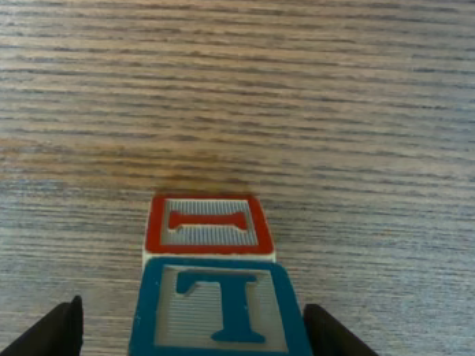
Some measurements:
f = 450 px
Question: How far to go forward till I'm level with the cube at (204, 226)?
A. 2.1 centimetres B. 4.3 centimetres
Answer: A

